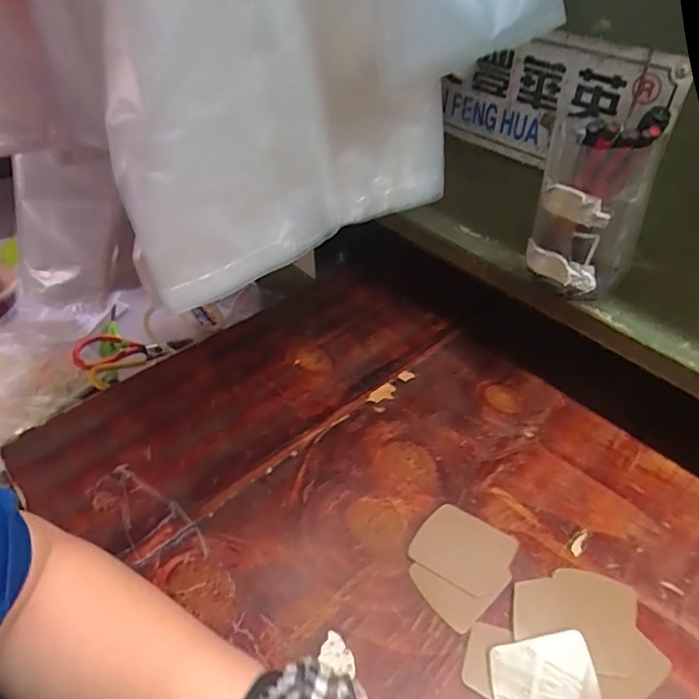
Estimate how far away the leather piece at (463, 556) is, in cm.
41.9
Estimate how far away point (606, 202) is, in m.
0.357
